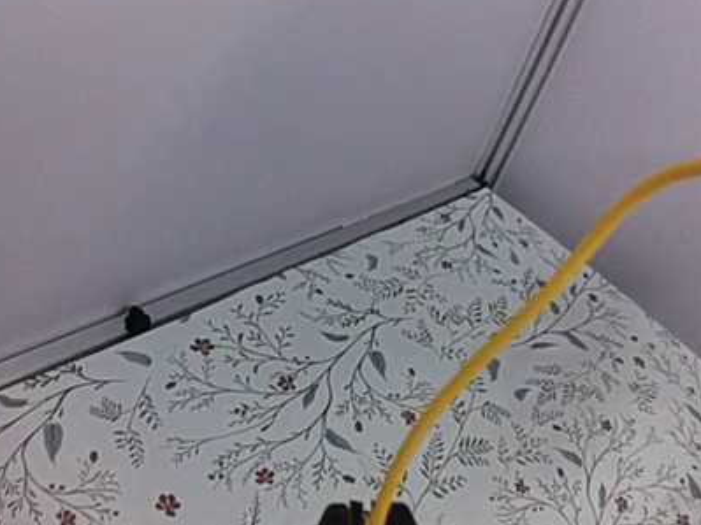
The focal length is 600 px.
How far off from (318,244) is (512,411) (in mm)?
262

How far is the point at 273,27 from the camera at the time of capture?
16.24 inches

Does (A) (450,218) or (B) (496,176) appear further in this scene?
(B) (496,176)

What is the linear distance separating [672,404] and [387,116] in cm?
44.9

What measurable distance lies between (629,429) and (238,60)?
50.6cm

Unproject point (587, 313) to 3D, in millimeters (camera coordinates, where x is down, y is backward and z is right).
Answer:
(64, -678, 283)

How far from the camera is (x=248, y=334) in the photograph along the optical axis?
0.51 m

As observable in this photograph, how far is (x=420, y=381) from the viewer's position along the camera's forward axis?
1.730 feet

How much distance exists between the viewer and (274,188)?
547 mm

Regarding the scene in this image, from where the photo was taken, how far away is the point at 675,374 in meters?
0.64

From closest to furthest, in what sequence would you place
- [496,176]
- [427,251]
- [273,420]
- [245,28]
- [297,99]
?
[245,28], [273,420], [297,99], [427,251], [496,176]

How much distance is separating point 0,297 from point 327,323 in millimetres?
285

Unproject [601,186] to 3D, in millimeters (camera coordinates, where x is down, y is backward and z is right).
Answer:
(-100, -767, 344)

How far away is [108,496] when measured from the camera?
365 millimetres

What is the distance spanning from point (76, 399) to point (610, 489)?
1.505ft

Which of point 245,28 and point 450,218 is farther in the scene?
point 450,218

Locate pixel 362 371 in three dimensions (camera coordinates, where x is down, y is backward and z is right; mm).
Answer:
(95, -519, 11)

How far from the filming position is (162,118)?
397 mm

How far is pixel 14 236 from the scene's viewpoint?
14.40 inches

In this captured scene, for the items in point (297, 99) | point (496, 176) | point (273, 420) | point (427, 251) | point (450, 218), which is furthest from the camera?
point (496, 176)

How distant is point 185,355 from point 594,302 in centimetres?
49.0

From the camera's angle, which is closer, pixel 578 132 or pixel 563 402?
pixel 563 402

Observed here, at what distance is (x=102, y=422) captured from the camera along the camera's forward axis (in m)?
0.41
